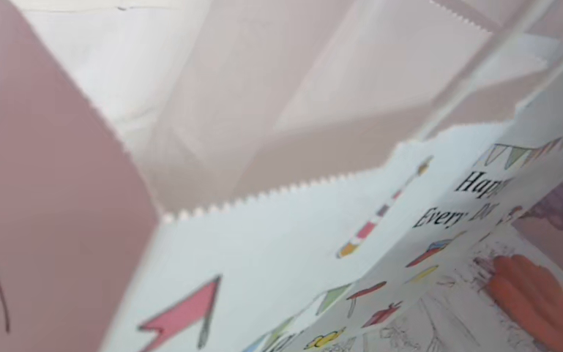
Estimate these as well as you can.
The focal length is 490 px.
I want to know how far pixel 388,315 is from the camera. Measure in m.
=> About 0.493 m
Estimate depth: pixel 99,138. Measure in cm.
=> About 5.7 cm
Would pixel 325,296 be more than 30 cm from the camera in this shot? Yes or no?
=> No
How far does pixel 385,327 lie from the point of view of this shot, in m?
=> About 0.504 m
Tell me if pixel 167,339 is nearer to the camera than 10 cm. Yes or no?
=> Yes
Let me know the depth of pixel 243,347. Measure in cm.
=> About 12.1 cm
